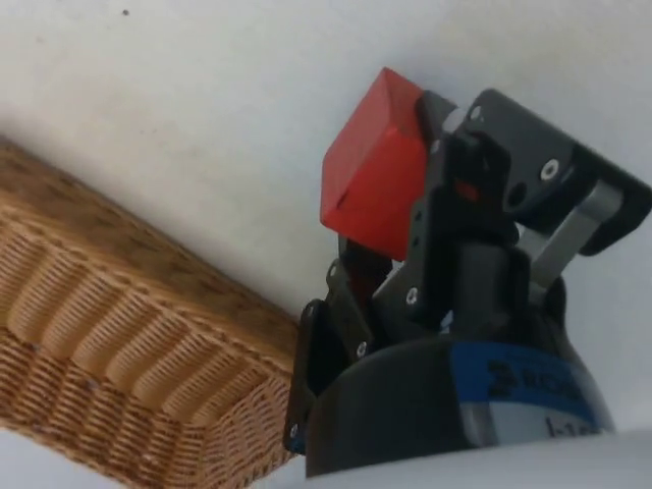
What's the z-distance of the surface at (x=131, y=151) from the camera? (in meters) Its depth is about 0.346 m.
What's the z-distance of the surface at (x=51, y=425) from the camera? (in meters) Its depth is about 0.427 m.
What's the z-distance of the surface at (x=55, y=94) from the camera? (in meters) Its depth is about 0.326 m.
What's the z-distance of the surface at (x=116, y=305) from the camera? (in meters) Its depth is about 0.402 m.
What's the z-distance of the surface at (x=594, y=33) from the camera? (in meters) Its depth is about 0.293 m.
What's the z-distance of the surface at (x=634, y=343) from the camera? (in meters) Its depth is about 0.423 m.
